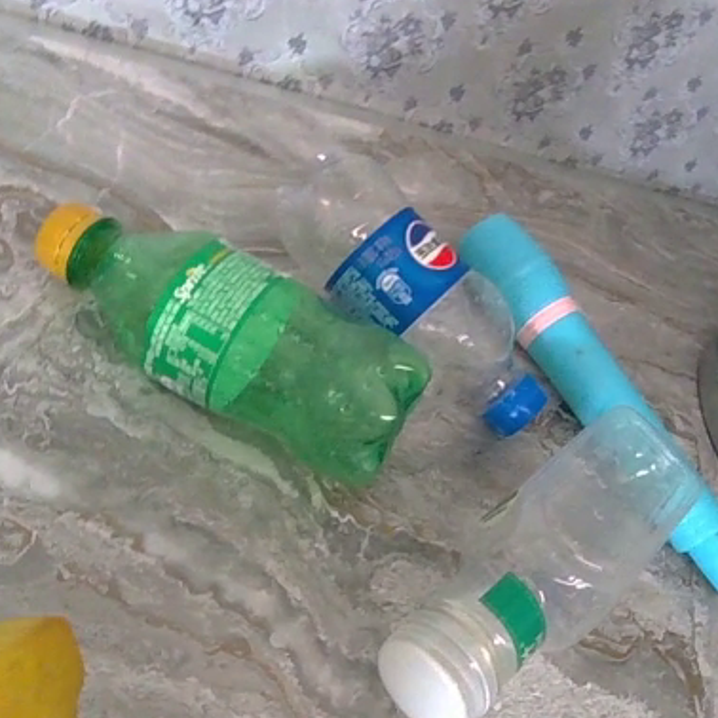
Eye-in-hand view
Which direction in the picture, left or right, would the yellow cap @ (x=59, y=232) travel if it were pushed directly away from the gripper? left
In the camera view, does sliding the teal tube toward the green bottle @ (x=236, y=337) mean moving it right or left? left
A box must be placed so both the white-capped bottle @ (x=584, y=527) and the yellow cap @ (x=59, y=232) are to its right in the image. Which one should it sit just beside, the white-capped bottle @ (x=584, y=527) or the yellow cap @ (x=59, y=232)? the yellow cap
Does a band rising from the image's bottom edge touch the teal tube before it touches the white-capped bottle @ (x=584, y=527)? no
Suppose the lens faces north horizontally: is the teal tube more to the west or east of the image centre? east
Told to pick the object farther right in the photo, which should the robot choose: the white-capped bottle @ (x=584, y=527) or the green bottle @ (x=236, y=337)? the white-capped bottle
